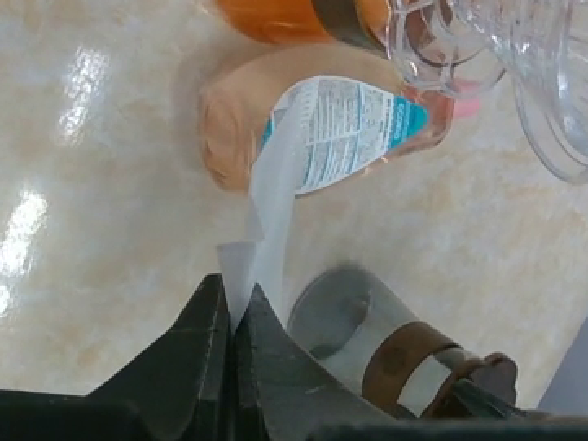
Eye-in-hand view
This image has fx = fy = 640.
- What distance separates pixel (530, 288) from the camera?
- ~69.5 cm
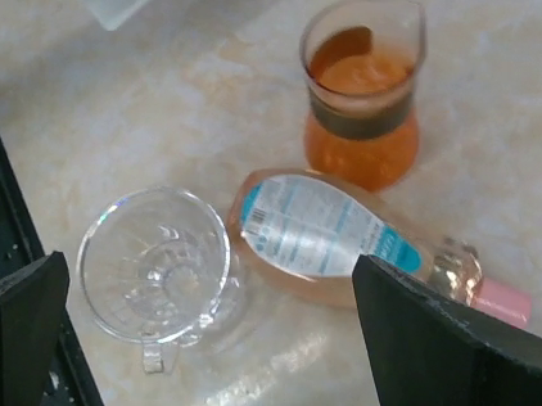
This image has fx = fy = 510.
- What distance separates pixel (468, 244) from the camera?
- ~34.5 cm
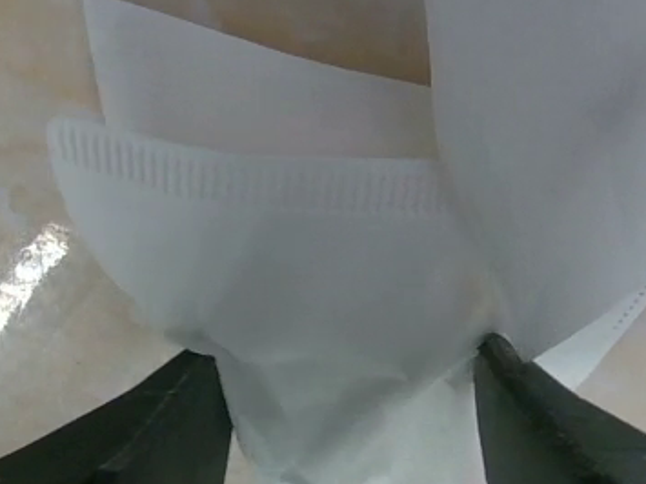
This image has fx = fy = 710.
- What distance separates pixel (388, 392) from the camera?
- ~14.2 cm
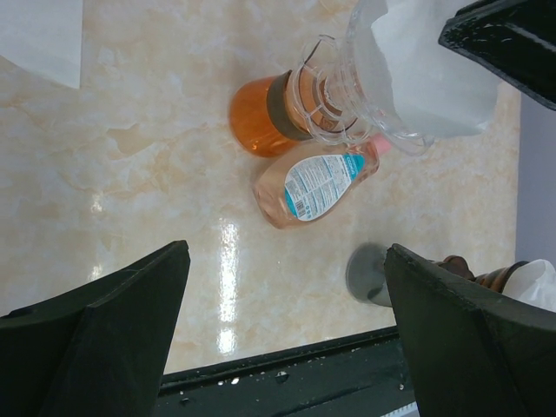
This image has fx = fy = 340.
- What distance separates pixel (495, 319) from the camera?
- ~7.0 cm
